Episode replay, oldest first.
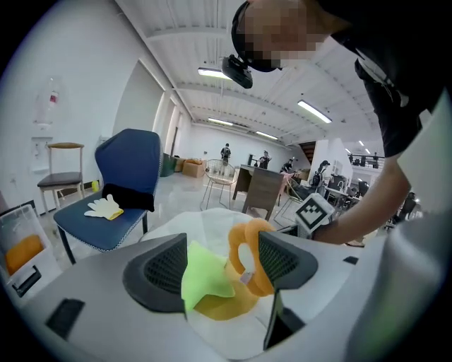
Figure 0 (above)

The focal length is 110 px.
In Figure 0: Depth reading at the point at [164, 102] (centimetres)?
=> It's 261 cm away.
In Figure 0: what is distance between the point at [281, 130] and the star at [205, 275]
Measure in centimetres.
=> approx 574 cm
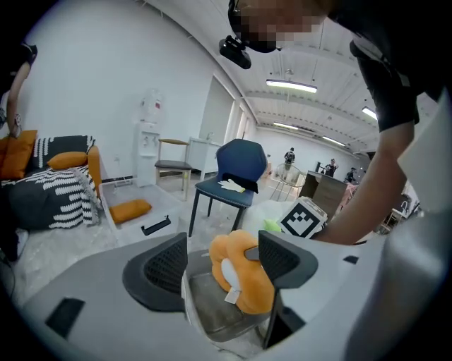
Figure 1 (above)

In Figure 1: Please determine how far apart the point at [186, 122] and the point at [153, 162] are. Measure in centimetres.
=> It comes to 102 cm.
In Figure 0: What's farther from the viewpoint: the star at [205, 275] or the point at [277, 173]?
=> The point at [277, 173] is further away.
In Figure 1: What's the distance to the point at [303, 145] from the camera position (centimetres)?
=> 403 cm.
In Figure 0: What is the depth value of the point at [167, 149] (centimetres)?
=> 383 cm, roughly.
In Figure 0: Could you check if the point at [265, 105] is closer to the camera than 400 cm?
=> Yes.
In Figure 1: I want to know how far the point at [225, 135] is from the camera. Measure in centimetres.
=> I'd estimate 335 cm.
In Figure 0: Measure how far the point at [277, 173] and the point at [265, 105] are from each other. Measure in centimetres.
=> The distance is about 273 cm.
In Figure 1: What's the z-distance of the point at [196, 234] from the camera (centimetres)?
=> The depth is 78 cm.
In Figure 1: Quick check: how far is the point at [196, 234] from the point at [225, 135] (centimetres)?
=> Best guess: 321 cm.
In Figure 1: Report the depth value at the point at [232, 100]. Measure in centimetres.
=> Around 294 cm.
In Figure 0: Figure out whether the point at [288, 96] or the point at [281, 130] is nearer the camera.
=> Looks like the point at [288, 96].
